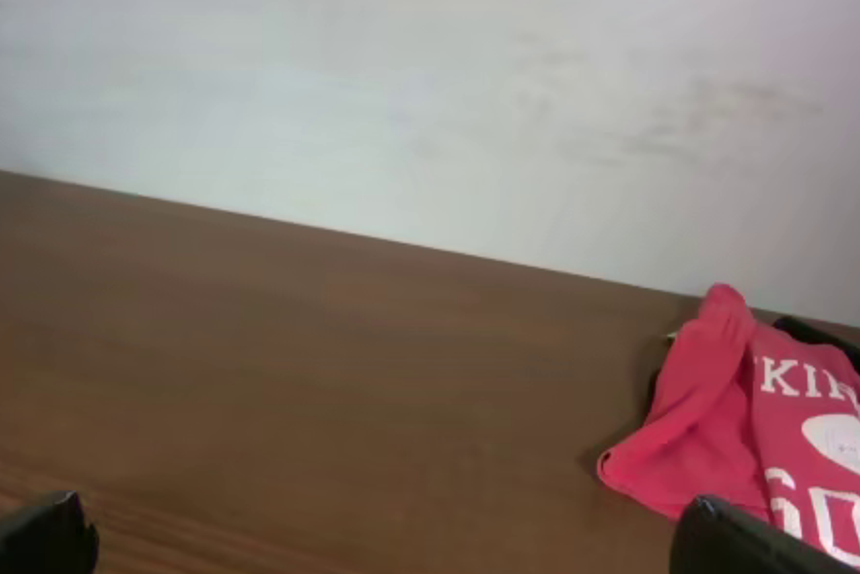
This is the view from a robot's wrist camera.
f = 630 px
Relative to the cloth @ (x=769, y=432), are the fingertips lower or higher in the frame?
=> In the frame, the fingertips appear lower than the cloth @ (x=769, y=432).
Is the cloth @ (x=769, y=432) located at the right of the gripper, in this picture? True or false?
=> True.
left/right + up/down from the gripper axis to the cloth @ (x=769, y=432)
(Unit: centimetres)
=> The gripper should go 22.3 centimetres right and 15.3 centimetres down.
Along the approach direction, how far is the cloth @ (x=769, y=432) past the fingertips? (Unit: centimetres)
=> Around 22.7 centimetres forward.
